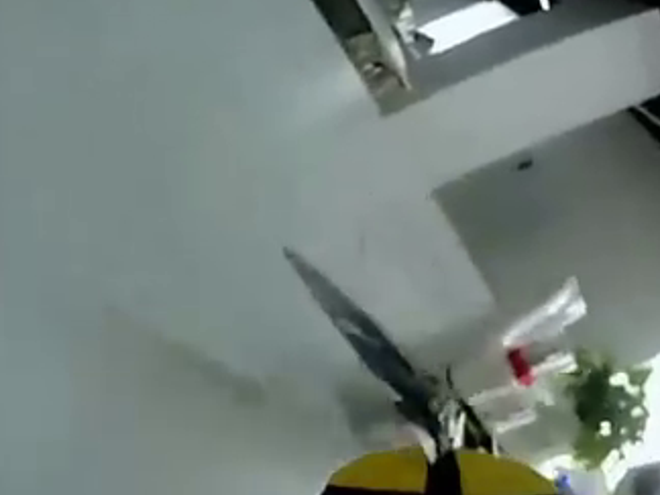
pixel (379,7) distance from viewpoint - 2.80 metres
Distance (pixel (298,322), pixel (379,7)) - 3.10 metres
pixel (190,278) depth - 0.23 metres
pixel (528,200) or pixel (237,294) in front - pixel (237,294)
